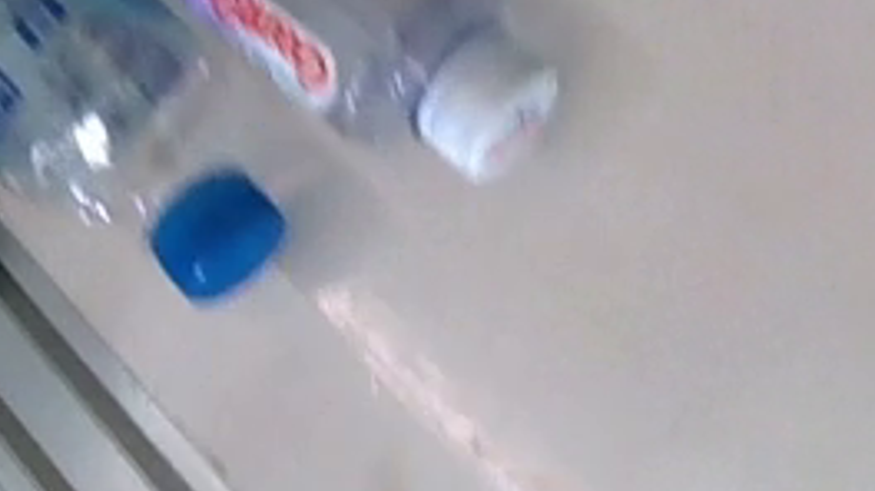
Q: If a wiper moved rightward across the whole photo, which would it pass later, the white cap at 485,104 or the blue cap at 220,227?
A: the white cap
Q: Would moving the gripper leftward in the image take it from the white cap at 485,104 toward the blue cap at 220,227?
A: yes
